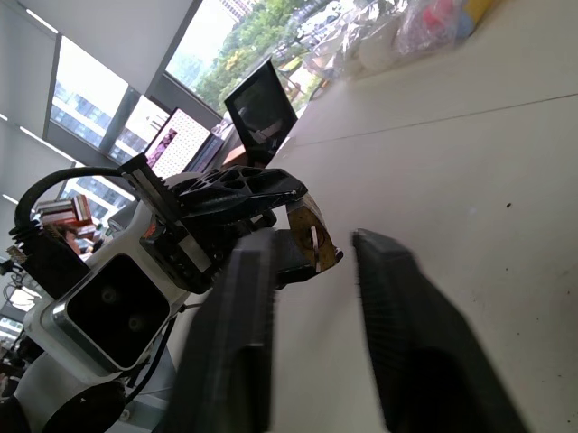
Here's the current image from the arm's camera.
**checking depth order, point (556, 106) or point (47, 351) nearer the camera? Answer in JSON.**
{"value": "point (47, 351)"}

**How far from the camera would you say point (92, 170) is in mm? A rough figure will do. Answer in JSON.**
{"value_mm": 198}

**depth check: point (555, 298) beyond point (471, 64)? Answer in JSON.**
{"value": false}

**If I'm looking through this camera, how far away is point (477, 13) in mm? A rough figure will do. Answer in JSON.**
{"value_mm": 380}

